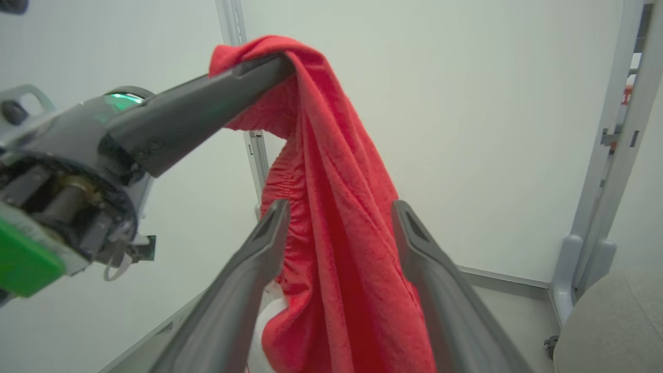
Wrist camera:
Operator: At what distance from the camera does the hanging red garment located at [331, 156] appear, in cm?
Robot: 12.7
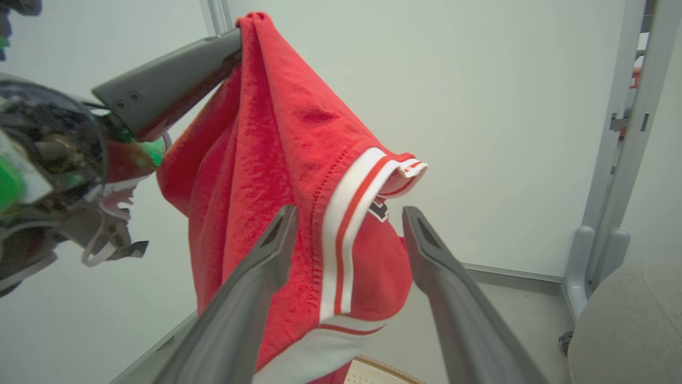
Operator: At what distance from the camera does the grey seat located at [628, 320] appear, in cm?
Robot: 30.3
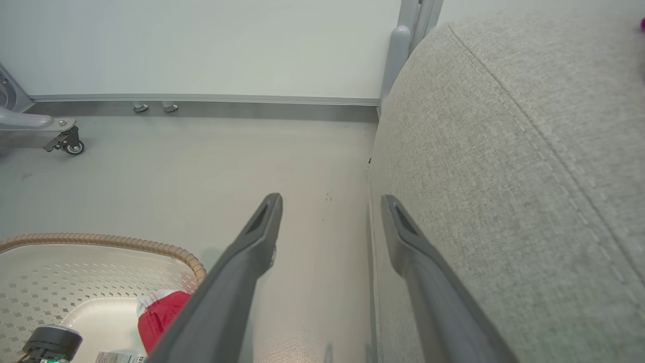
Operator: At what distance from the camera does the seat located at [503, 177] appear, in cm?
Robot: 11.3
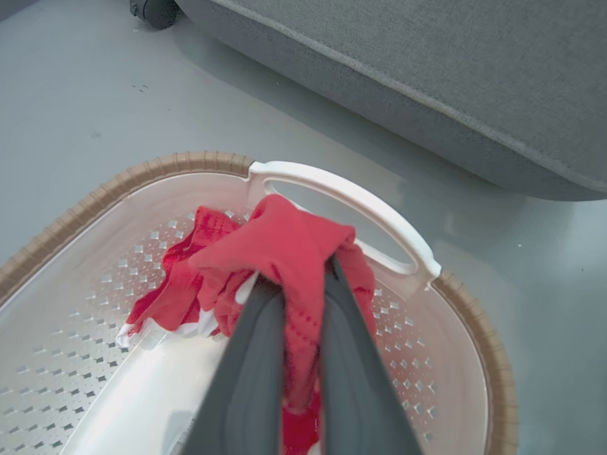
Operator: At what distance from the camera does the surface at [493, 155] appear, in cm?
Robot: 27.8
